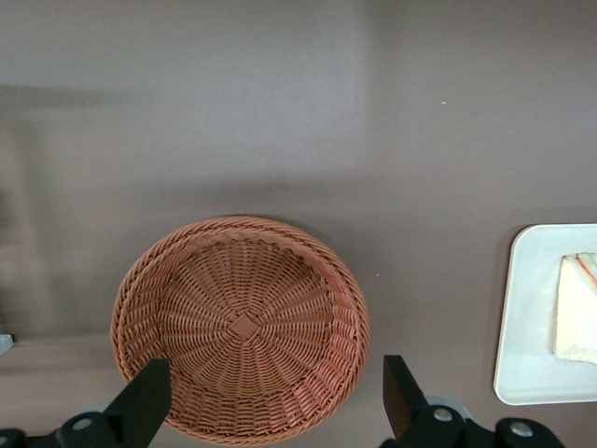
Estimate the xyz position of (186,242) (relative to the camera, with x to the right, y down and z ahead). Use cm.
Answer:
(-12.4, 1.4, 39.0)

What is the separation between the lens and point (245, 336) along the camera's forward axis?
0.462m

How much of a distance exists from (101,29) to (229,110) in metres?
0.159

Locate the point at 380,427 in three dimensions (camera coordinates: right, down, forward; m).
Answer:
(0.114, 0.288, 0.523)

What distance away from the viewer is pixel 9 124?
40.6 centimetres

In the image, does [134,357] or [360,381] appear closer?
[134,357]

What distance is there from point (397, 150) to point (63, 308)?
462mm

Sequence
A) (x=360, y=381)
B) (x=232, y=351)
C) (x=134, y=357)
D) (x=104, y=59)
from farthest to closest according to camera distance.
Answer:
(x=360, y=381)
(x=232, y=351)
(x=134, y=357)
(x=104, y=59)

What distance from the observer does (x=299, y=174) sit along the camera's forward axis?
43.6cm

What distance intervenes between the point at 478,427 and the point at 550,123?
46.2cm

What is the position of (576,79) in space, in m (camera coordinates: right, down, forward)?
(0.328, -0.179, 0.431)

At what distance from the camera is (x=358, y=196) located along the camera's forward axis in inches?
17.57

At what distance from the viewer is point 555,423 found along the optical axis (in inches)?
21.29

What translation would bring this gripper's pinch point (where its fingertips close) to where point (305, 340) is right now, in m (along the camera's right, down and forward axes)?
(0.017, 0.091, 0.306)

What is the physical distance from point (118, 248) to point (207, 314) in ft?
0.447

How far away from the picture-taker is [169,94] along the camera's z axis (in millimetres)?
409

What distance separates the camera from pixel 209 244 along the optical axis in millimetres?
423

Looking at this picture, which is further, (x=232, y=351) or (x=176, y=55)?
(x=232, y=351)

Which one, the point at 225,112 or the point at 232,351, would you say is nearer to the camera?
the point at 225,112

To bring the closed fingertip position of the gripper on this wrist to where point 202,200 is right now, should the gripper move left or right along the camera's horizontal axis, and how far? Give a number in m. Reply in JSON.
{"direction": "left", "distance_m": 0.107}

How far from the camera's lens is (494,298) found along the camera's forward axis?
0.488m

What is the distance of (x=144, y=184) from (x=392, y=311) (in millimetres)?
353

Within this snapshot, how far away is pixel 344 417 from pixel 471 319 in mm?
226

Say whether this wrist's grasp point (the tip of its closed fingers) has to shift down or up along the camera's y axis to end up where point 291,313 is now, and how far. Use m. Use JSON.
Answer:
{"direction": "down", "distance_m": 0.054}

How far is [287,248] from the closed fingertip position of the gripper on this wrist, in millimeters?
272

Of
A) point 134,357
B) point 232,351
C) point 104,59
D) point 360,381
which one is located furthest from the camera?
point 360,381

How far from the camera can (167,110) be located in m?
0.413
